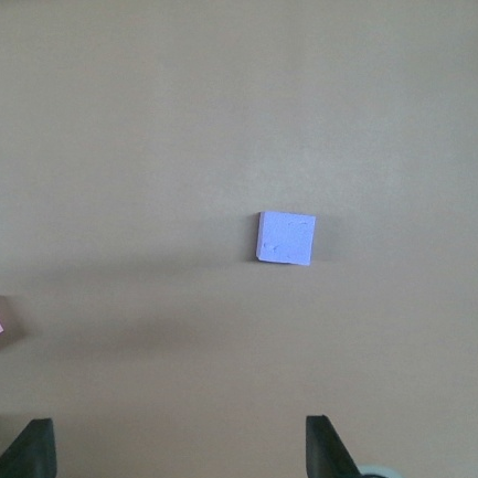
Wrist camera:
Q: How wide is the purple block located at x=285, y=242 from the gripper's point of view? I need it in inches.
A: Roughly 2.5 inches.
